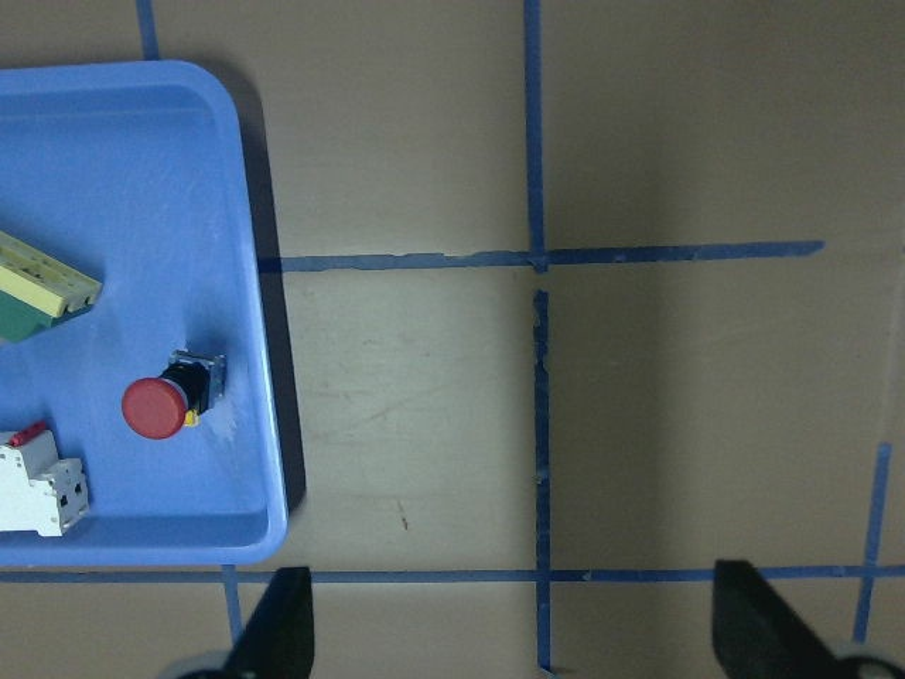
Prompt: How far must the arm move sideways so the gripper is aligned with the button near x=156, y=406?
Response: left by 19.1 cm

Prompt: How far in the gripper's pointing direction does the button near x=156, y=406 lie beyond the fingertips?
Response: 22.6 cm

